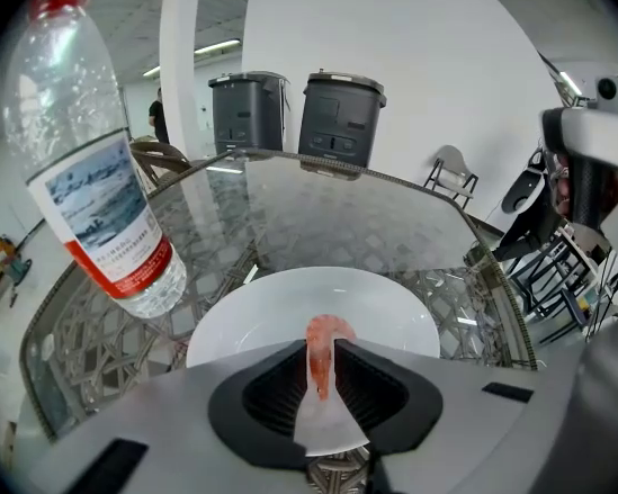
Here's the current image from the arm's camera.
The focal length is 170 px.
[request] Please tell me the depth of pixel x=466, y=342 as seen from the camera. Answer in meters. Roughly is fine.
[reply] Its depth is about 0.12 m.
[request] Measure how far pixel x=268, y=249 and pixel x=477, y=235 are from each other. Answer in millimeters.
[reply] About 388 mm apart.
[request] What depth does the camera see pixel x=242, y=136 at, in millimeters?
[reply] Roughly 1224 mm from the viewpoint.
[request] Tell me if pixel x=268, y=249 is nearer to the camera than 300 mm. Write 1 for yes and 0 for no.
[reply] 1
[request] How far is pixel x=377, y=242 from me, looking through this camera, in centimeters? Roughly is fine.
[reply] Its depth is about 21 cm.
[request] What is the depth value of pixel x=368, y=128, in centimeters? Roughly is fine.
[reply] 102 cm from the camera.
